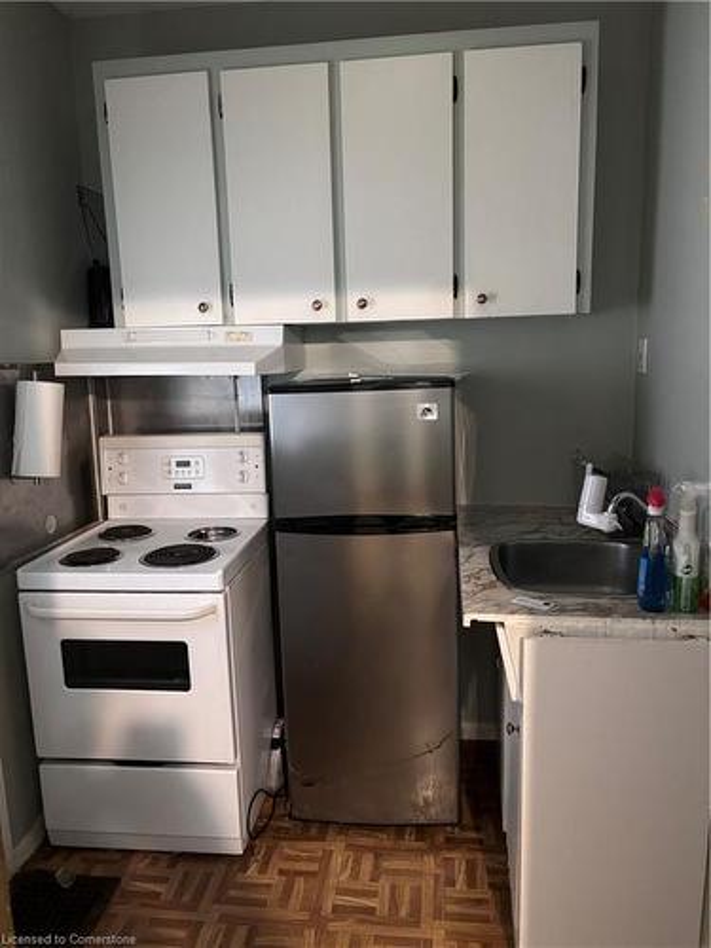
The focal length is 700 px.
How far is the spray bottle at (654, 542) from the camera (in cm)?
152.9
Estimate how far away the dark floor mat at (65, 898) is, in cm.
198.9
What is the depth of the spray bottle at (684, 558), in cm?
150.8
